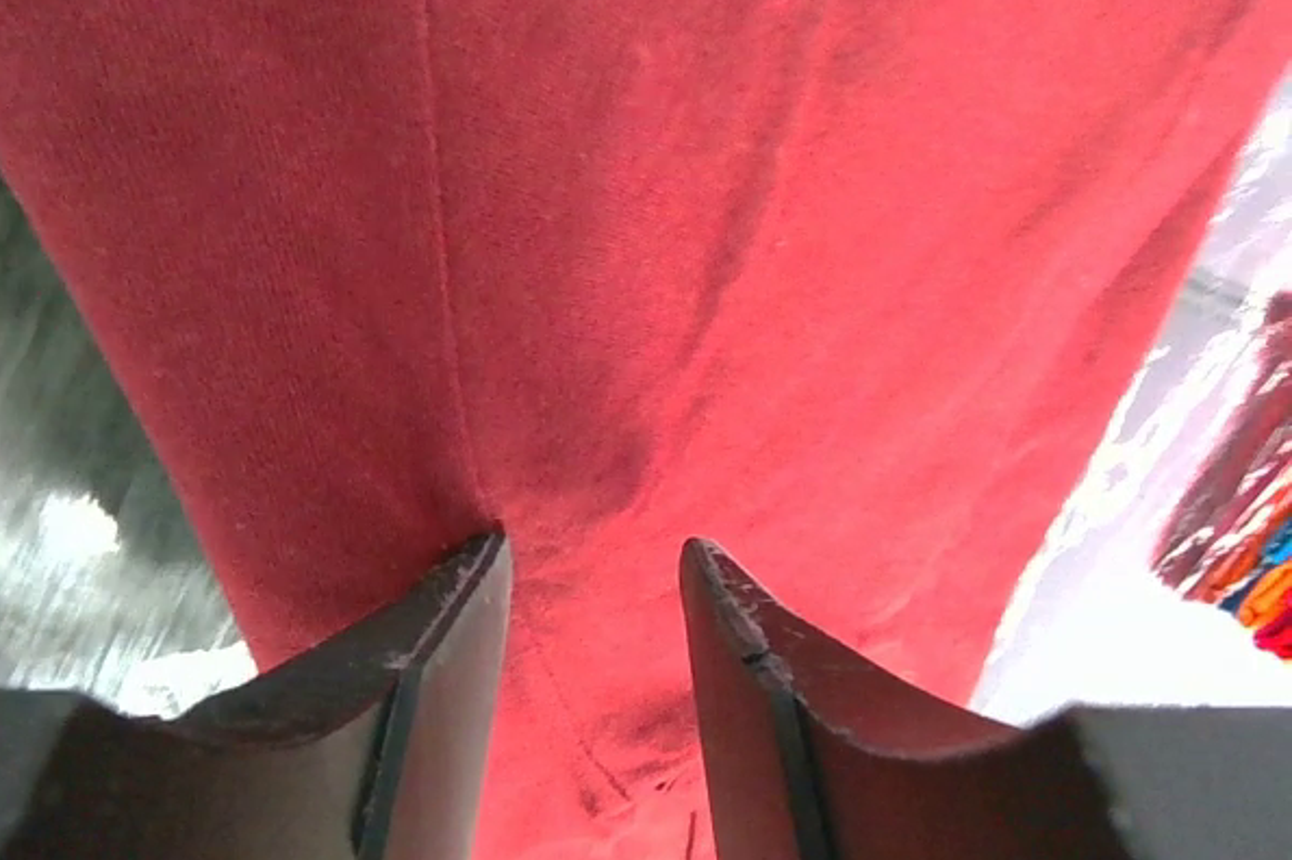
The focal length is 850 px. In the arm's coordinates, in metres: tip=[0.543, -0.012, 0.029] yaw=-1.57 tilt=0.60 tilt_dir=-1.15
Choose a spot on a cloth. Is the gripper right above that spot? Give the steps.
Cloth: at (619, 233)
Spot straight below the gripper: (585, 543)
Offset right in the picture ≈ 0.005 m
Offset up in the picture ≈ 0.057 m
Picture right, in the arm's axes = (cos(yaw), sin(yaw)) = (cos(-1.57), sin(-1.57)) = (0.001, -1.000)
Picture up, in the arm's axes = (-sin(yaw), cos(yaw)) = (1.000, 0.001)
Move = offset right * picture right + offset up * picture up = 0.005 * (0.001, -1.000) + 0.057 * (1.000, 0.001) = (0.057, -0.005) m
Target = tip + move = (0.543, -0.012) + (0.057, -0.005) = (0.600, -0.017) m
Distance to move = sqrt(0.057^2 + (-0.005)^2) = 0.057 m
Lined up (within 0.02 m)? 0.057 >= 0.02, so no
